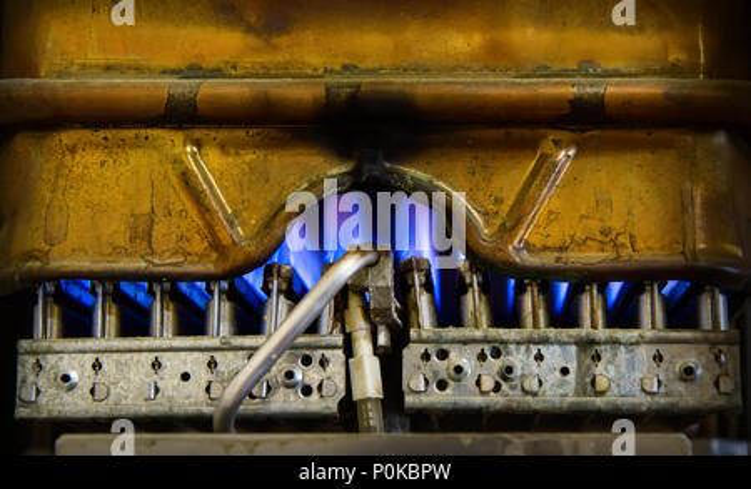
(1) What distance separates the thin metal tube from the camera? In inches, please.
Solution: 21.1 in
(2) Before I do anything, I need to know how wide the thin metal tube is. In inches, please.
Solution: 0.3 in
